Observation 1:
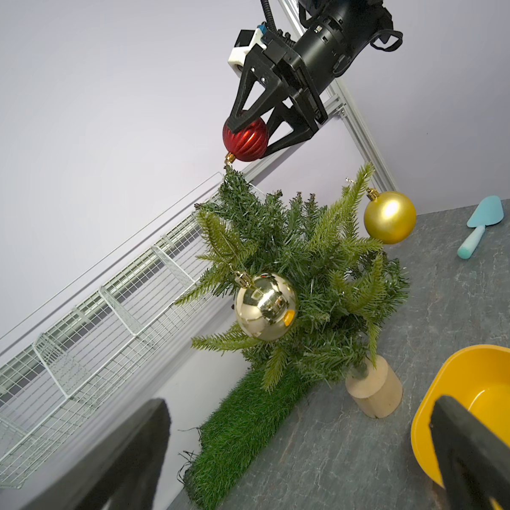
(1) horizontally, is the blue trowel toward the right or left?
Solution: right
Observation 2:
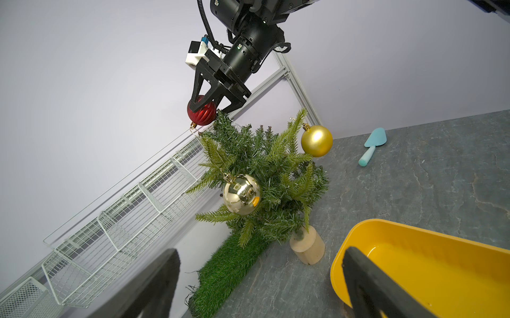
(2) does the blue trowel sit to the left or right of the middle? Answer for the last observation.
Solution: right
